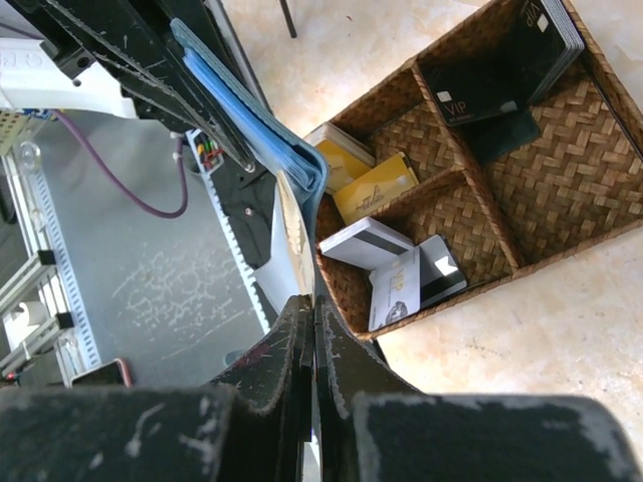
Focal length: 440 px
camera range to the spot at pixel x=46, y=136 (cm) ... 78.0
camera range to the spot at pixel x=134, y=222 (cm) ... 65.3
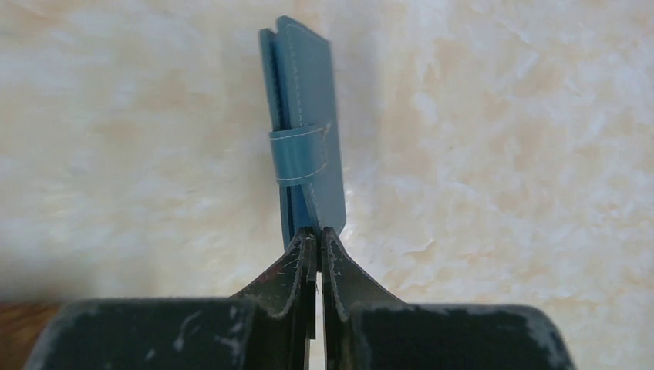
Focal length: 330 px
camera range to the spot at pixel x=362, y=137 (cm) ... 23.4
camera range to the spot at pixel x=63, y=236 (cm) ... 20.6
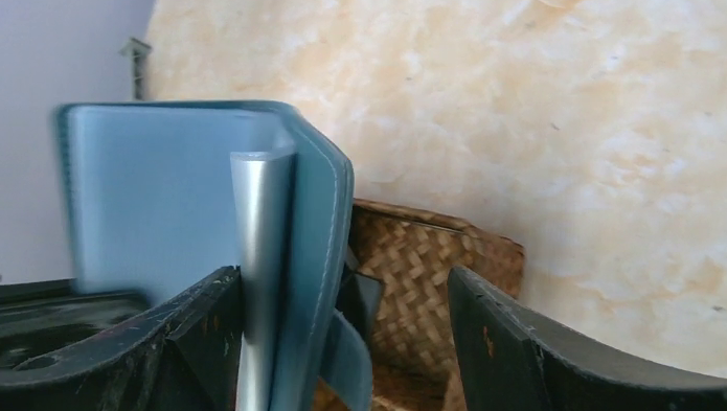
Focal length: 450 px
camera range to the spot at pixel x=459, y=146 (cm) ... 34.7
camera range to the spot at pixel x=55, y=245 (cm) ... 64.0
